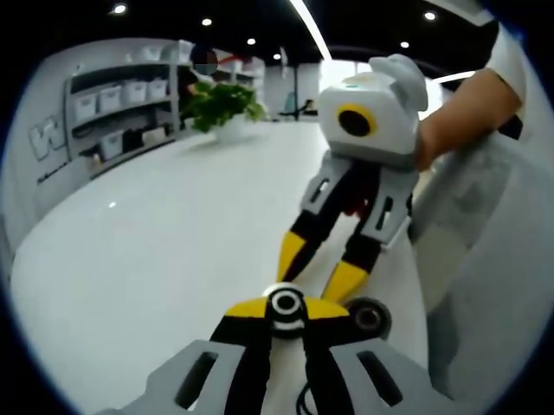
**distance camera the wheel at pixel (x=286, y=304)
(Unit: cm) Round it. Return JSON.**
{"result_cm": 12}

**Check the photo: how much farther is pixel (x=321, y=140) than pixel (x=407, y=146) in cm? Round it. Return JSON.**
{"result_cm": 65}

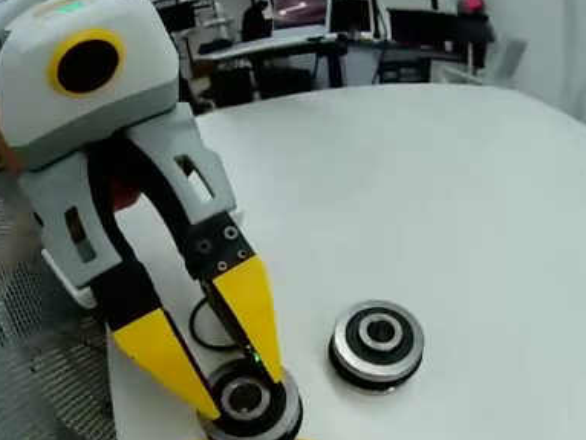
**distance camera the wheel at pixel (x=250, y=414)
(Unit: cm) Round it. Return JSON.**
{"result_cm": 10}

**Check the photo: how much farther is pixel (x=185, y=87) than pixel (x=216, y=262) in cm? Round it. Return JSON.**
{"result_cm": 307}

